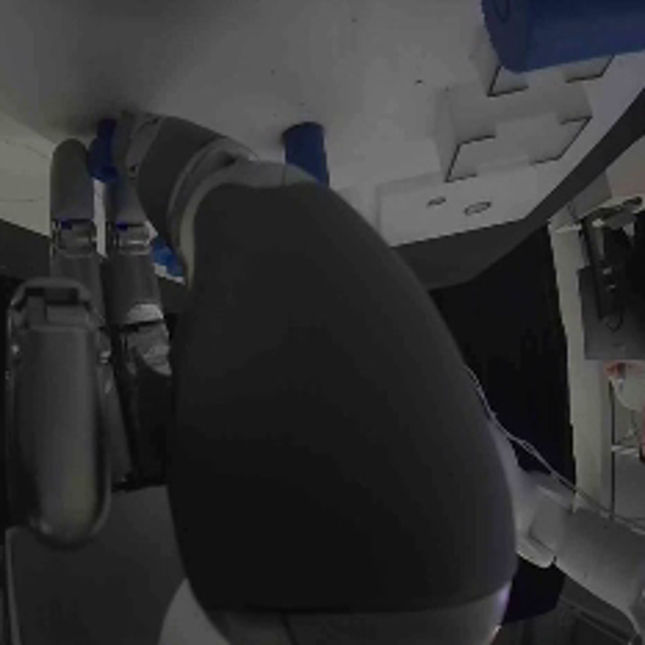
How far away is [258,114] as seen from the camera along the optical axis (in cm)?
12.1

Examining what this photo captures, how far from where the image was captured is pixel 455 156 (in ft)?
0.538

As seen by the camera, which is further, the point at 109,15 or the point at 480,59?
the point at 480,59

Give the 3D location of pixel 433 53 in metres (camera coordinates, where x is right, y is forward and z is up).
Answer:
(0.047, 0.130, 0.079)

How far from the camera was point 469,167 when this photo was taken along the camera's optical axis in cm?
17.9

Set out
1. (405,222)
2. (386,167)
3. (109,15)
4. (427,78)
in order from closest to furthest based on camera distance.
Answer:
(109,15) < (427,78) < (386,167) < (405,222)

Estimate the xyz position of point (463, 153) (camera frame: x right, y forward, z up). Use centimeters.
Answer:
(6.7, 16.3, 5.8)

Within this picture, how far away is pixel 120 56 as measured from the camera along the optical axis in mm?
78

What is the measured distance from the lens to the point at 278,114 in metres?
0.123

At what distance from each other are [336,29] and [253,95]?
0.109 feet

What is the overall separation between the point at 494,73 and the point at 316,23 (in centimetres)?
7.4

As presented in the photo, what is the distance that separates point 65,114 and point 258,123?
2.67 inches

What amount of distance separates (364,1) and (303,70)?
2.7 centimetres

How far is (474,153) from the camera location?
6.53 inches

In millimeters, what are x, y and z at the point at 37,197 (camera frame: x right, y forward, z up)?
(-152, 156, 53)

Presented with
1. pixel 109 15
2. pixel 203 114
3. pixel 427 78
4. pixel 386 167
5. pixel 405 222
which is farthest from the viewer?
pixel 405 222

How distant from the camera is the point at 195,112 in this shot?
0.361ft

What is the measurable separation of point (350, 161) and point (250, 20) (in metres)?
0.123

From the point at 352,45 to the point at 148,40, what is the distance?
0.059m

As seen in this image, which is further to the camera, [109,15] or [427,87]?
[427,87]

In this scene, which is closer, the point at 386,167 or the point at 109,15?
the point at 109,15

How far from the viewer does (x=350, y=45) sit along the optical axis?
10.0 cm

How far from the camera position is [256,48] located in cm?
9.2
